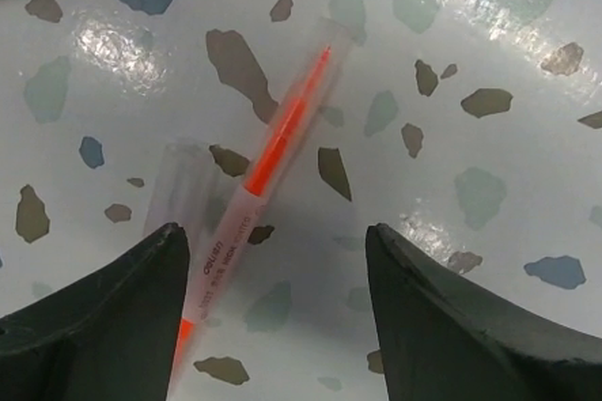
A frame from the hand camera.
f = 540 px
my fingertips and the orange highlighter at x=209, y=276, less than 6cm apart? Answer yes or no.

Yes.

